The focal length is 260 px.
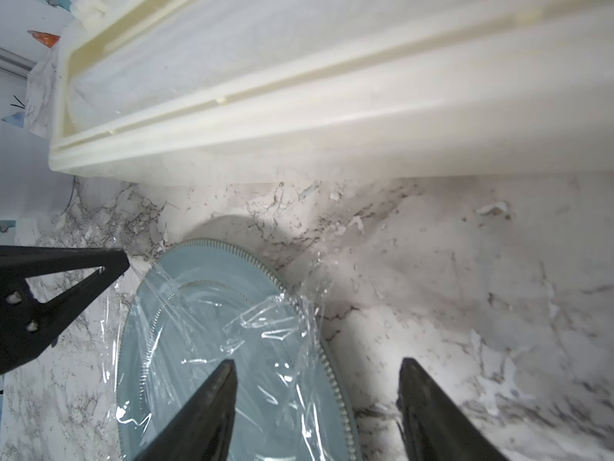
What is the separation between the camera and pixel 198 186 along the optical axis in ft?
0.71

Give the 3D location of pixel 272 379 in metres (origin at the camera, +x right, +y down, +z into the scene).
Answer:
(-0.021, 0.085, 0.158)

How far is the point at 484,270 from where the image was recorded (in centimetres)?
11.0

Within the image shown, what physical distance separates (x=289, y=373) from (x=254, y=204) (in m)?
0.10

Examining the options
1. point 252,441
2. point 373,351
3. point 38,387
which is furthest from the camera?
point 38,387

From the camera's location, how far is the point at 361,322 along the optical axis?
0.14 meters

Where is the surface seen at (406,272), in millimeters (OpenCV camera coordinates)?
(49, 19, 127)

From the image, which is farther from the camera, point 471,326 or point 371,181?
point 371,181

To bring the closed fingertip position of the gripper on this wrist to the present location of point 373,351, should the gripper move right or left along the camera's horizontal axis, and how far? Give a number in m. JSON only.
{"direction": "right", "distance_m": 0.032}

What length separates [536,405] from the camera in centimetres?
9.9

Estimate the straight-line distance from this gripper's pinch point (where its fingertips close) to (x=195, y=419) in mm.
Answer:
42

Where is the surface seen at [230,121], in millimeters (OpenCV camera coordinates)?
(-25, -33, 84)

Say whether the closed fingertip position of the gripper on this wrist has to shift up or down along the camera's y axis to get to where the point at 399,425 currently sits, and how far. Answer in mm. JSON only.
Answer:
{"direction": "down", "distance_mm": 38}

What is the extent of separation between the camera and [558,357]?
3.80 inches

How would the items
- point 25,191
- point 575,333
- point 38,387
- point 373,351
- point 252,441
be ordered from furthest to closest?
point 38,387
point 25,191
point 252,441
point 373,351
point 575,333

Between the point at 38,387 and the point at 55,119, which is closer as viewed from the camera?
the point at 55,119

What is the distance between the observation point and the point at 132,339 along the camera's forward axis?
23.8cm

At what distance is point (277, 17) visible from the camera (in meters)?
0.08

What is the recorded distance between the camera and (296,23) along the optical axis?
0.247ft

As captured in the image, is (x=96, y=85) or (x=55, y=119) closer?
(x=96, y=85)

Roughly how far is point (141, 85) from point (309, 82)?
0.327 feet

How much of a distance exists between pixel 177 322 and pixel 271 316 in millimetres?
99

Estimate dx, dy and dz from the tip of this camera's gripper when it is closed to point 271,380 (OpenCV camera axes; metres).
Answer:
(-0.023, 0.036, 0.063)

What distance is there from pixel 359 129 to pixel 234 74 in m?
0.05

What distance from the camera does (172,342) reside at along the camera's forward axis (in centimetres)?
21.3

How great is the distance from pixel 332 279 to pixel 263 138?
0.292 ft

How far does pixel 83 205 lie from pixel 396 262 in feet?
1.31
